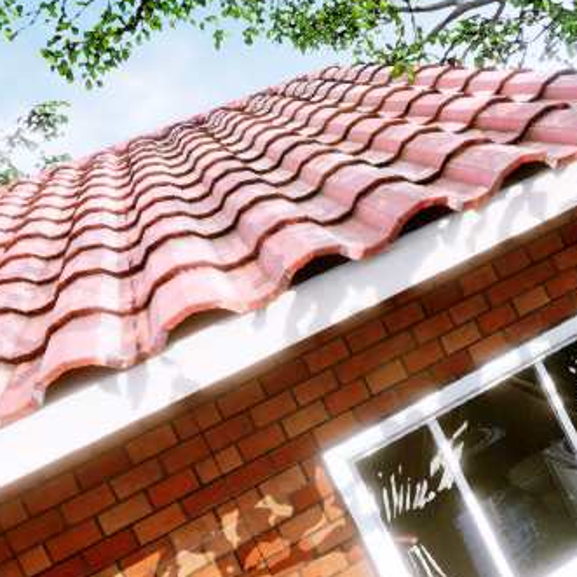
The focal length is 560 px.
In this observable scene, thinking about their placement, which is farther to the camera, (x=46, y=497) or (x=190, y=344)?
(x=46, y=497)

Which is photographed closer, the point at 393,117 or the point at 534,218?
the point at 534,218

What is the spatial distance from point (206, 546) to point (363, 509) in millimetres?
824

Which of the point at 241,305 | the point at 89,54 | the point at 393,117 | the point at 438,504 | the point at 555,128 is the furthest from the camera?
the point at 89,54

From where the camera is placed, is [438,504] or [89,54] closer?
[438,504]

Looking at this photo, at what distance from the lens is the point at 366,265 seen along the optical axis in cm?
251

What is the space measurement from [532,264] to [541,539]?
322 cm

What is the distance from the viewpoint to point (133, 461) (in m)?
2.97

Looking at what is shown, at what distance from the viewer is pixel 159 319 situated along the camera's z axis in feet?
7.97

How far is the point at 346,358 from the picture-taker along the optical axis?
3071 mm

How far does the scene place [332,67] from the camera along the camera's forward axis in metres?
7.91

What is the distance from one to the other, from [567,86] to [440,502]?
2.71m

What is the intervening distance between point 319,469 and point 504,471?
14.6ft

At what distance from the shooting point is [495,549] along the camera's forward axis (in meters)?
2.97

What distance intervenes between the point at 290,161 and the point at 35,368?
2.22 m

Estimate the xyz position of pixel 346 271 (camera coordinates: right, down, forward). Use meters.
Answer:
(0.27, -0.08, 2.50)

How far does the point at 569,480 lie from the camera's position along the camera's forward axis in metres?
4.17

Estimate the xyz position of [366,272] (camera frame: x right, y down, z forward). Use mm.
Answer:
(368, -69, 2503)

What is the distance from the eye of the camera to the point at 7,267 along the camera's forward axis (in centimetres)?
392

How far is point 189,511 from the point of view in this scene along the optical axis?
294 cm

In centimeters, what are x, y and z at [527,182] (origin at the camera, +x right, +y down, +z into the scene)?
(118, -52, 261)

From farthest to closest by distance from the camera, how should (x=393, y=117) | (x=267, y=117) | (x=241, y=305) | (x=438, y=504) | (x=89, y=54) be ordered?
(x=89, y=54), (x=267, y=117), (x=393, y=117), (x=438, y=504), (x=241, y=305)

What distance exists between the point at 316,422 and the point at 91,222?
7.46ft
